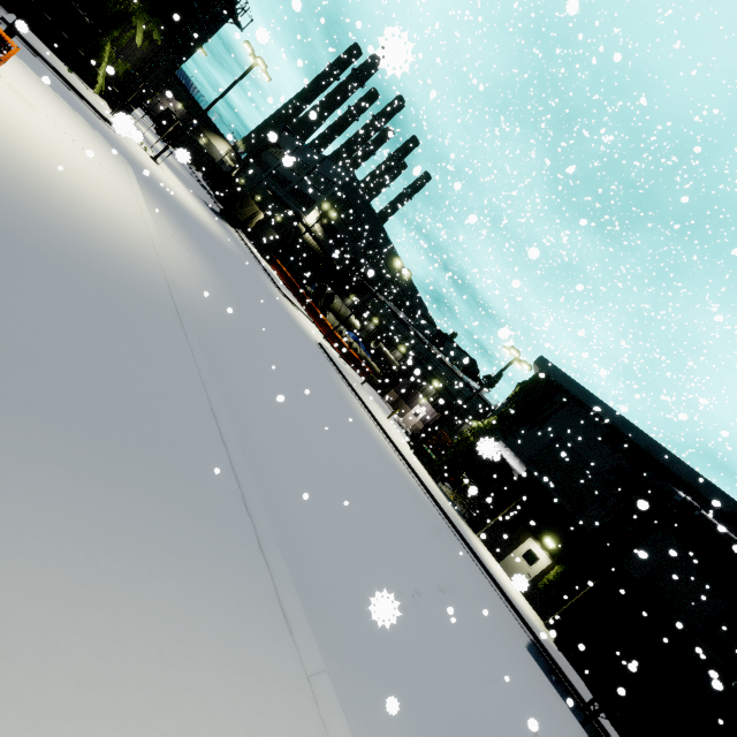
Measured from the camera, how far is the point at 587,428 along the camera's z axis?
2192 centimetres

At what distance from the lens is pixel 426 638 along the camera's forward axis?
7184mm

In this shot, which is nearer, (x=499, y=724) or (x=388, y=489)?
(x=499, y=724)

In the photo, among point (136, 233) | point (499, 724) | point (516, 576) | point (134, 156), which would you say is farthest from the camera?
point (134, 156)

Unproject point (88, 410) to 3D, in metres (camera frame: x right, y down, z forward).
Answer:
(-2.92, 0.44, 3.84)

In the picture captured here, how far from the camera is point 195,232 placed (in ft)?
63.1

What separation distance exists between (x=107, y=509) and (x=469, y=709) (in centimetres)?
713

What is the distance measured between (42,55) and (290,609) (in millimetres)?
27279

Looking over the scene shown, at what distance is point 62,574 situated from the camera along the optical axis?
2.55m

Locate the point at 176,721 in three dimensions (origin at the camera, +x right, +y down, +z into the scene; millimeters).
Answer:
(-1291, 2376, 2480)

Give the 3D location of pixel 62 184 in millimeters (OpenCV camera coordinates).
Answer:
(-6531, -3923, 7871)

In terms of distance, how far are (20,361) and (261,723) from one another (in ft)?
12.9

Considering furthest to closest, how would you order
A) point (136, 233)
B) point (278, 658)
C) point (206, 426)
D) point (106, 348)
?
1. point (136, 233)
2. point (206, 426)
3. point (106, 348)
4. point (278, 658)

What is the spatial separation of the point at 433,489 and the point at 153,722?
19707mm

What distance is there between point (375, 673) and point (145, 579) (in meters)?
3.77

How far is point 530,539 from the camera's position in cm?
2077

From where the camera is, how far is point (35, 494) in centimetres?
279

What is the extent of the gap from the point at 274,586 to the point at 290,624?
43 centimetres

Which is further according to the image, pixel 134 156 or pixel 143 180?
pixel 134 156

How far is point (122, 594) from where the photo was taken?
2789 mm

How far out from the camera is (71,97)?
18.0m

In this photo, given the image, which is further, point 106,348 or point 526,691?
point 526,691

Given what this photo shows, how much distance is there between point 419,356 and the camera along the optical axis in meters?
40.4
